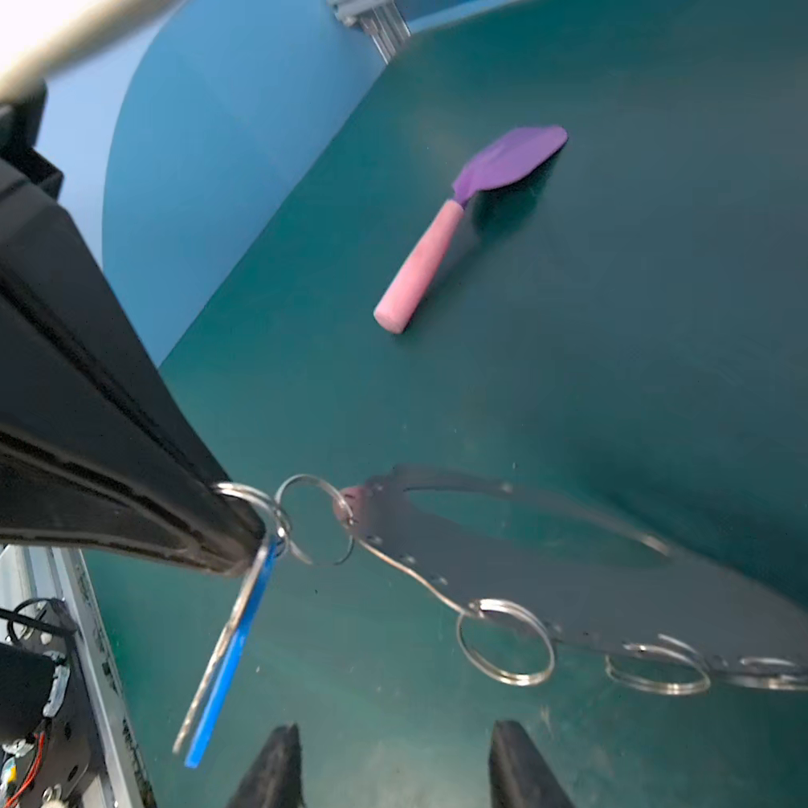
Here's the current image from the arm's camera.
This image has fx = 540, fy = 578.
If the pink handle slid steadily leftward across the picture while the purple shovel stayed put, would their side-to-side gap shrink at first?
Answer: no
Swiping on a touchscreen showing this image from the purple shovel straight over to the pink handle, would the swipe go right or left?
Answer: left
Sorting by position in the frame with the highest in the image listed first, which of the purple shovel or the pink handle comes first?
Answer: the purple shovel
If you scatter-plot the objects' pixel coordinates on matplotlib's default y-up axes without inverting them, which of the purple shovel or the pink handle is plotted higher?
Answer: the pink handle
